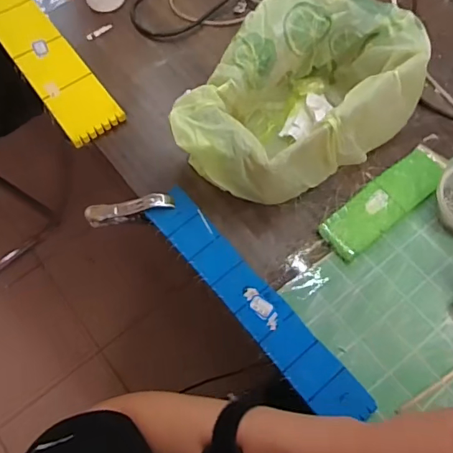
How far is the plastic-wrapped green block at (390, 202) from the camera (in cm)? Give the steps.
Endpoints: (330, 246), (438, 155)
Physical size ~ 17.6 cm
Size in the image = sqrt((438 - 330)**2 + (246 - 155)**2) = 141 px
Focal length ~ 460 px
Distance = focal length * physical size / size in the image = 460 * 17.6 / 141 = 57.4 cm
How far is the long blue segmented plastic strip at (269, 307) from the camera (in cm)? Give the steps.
Endpoints: (163, 209), (356, 418)
Physical size ~ 33.0 cm
Size in the image = sqrt((356 - 163)**2 + (418 - 209)**2) = 284 px
Distance = focal length * physical size / size in the image = 460 * 33.0 / 284 = 53.5 cm
